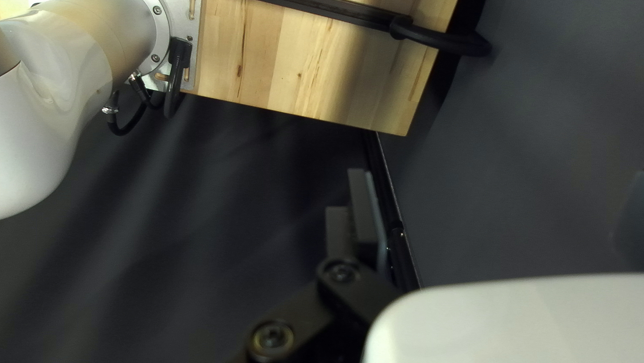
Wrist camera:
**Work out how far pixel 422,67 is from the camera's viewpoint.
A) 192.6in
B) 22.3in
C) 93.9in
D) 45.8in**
B

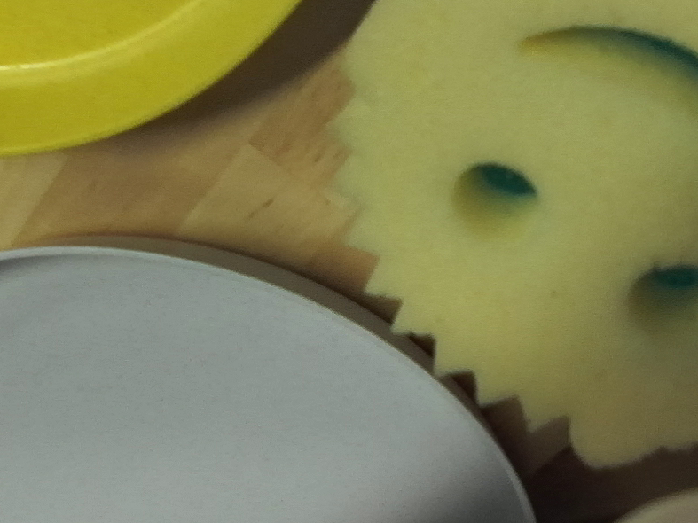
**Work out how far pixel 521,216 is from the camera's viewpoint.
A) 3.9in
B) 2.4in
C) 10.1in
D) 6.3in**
D

